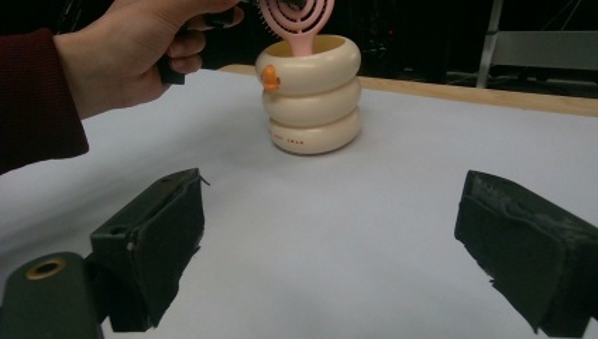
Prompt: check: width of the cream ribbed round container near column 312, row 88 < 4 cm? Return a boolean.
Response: False

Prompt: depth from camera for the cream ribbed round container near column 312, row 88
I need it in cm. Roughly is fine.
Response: I'd estimate 27 cm.

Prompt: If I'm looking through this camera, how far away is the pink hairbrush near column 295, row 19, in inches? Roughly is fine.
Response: 11 in from the camera.

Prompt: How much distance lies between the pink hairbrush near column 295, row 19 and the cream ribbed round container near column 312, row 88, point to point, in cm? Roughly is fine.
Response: 6 cm or so.

